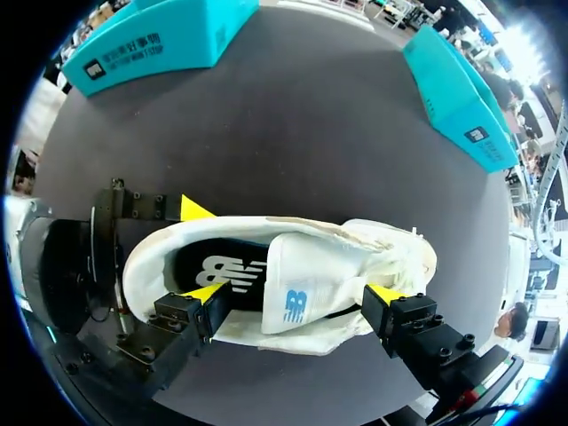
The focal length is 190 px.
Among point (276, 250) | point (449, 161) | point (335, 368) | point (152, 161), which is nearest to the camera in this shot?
point (276, 250)

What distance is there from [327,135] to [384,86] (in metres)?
0.194

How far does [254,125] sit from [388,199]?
19.6 cm

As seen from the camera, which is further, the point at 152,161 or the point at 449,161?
the point at 449,161

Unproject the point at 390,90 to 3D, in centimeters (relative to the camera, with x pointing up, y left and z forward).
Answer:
(23.9, -17.6, 25.8)

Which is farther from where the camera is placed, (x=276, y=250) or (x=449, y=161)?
(x=449, y=161)

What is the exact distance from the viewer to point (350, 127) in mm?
228

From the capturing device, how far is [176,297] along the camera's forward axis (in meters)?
0.072

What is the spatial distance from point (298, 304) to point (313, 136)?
0.191 m

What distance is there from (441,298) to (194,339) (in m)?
0.375

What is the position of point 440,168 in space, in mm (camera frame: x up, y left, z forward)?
(95, -271, 266)

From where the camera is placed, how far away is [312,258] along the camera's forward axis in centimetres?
10.3

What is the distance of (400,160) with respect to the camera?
24.2cm

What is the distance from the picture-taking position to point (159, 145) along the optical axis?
0.173 m

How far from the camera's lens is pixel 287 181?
7.98 inches

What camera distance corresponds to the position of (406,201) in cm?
23.6

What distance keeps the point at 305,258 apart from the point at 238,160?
14.4cm

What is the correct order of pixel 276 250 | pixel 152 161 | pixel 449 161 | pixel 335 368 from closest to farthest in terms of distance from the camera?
pixel 276 250
pixel 152 161
pixel 335 368
pixel 449 161

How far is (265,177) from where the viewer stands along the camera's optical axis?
0.198m

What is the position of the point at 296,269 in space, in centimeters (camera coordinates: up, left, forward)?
(-2.8, 0.0, 9.9)

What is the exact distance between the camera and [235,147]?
0.635 ft

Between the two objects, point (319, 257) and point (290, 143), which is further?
point (290, 143)

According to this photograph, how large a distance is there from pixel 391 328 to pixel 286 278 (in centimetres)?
6.1
